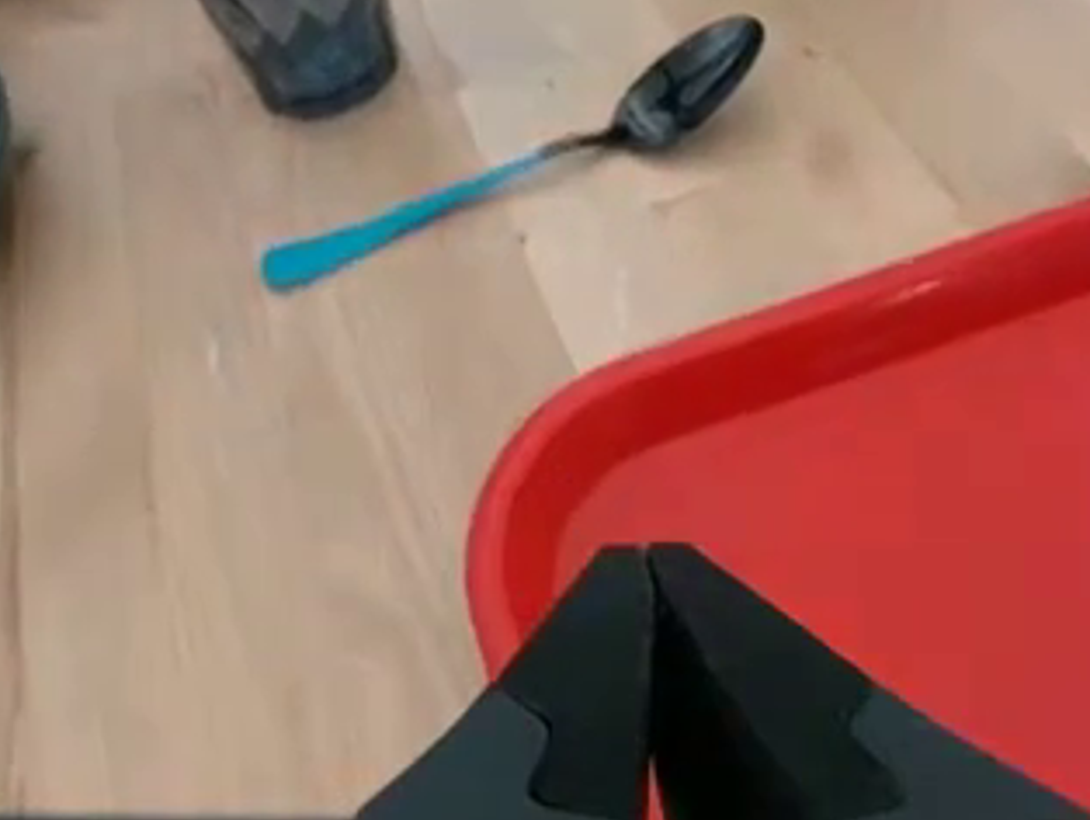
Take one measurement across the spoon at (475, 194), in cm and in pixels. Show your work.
Physical size ≈ 18.6 cm
Opposite edges: (295, 287), (758, 50)
Size in pixels = √((758 - 295)² + (287 - 50)²) = 520 px
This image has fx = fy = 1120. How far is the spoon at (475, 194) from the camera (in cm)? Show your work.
Depth = focal length · physical size / size in pixels = 1120 · 18.6 / 520 = 40.1 cm
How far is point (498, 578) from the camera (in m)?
0.30
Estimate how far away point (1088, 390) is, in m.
0.32
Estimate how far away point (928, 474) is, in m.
0.32
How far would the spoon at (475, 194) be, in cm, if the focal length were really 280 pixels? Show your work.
Depth = focal length · physical size / size in pixels = 280 · 18.6 / 520 = 10.0 cm
